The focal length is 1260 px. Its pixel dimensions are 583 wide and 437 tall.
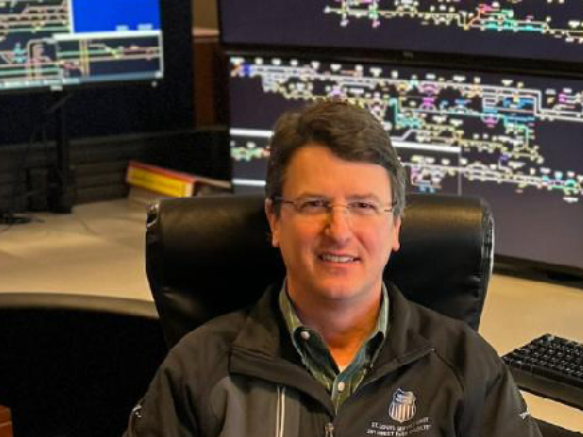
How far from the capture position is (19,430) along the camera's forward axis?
3231mm

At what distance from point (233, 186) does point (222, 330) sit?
1.23m

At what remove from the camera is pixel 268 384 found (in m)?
1.68

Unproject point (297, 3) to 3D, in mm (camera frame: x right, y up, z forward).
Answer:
(15, 470, 2783)

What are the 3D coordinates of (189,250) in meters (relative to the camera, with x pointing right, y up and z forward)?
(-0.14, -0.05, 1.80)

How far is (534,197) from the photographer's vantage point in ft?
8.18

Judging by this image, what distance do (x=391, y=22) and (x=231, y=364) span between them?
46.3 inches

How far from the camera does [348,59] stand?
271 centimetres

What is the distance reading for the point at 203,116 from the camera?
11.4 feet

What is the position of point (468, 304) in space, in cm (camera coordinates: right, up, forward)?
(26, -13, 183)

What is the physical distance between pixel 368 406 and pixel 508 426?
0.19 m

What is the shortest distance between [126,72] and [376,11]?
0.77 meters

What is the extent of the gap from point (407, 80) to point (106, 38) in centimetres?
86

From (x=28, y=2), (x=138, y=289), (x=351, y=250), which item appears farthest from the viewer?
(x=28, y=2)

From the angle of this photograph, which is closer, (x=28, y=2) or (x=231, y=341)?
(x=231, y=341)

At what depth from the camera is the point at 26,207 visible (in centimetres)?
323

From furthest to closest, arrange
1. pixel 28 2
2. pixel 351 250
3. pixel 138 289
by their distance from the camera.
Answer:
pixel 28 2 → pixel 138 289 → pixel 351 250

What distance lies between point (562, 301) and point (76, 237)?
46.1 inches

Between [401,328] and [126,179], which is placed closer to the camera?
[401,328]

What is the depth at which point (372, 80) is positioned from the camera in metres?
2.67

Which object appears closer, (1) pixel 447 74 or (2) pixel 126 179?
(1) pixel 447 74

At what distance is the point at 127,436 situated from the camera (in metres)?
1.69

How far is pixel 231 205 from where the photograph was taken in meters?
1.82
